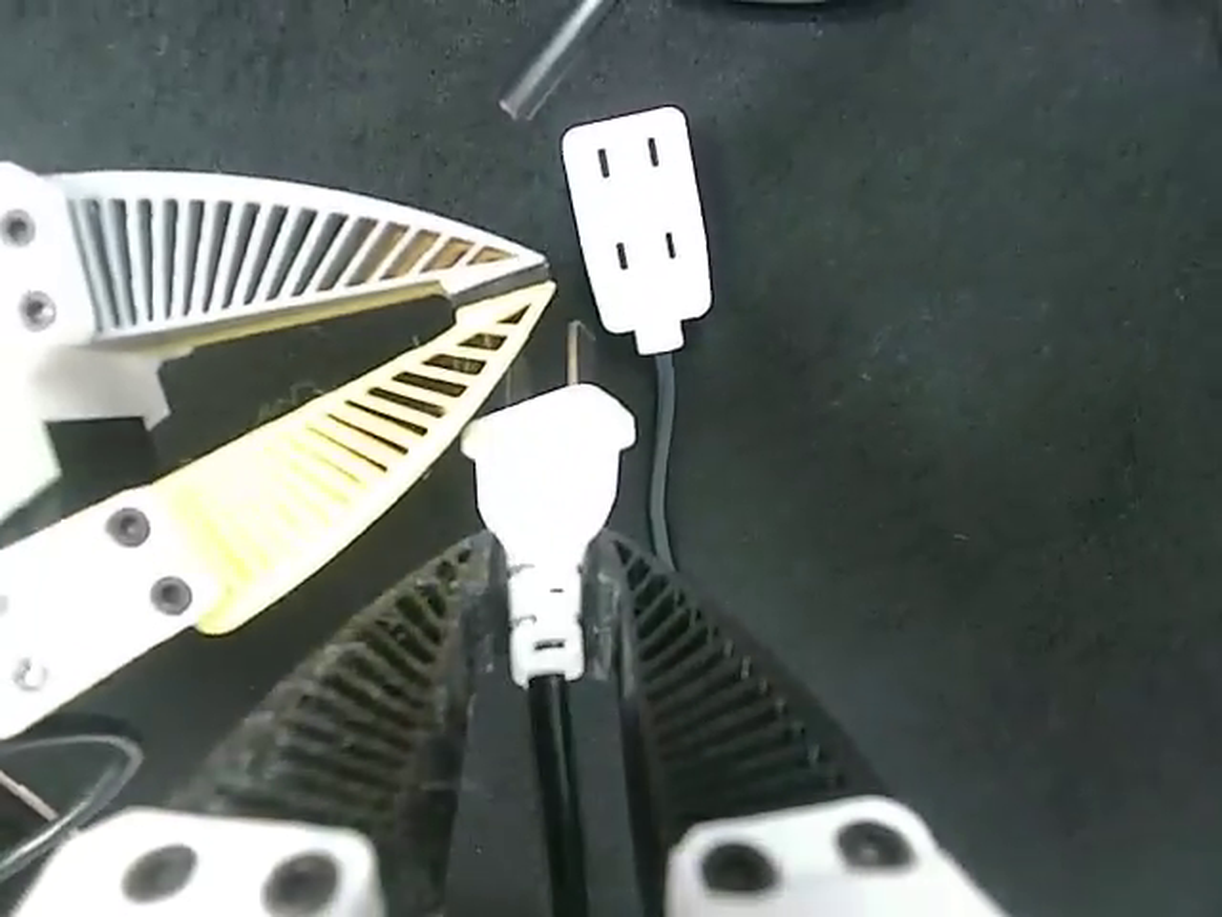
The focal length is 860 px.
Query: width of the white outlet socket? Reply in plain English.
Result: 1.2 in
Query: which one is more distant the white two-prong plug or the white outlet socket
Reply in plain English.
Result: The white outlet socket, I'd say.
